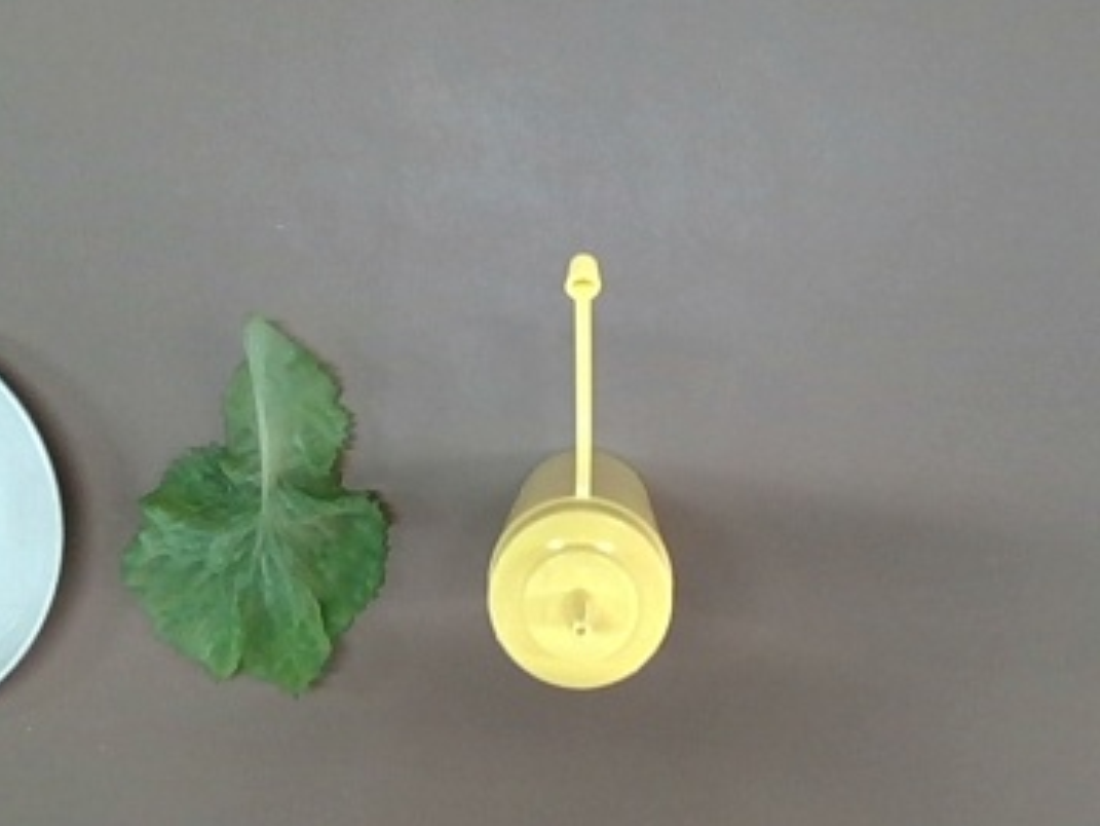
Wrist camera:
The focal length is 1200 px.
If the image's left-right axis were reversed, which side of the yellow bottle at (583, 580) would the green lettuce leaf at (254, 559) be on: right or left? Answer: right
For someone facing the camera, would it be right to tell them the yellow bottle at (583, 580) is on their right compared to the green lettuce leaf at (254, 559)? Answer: no
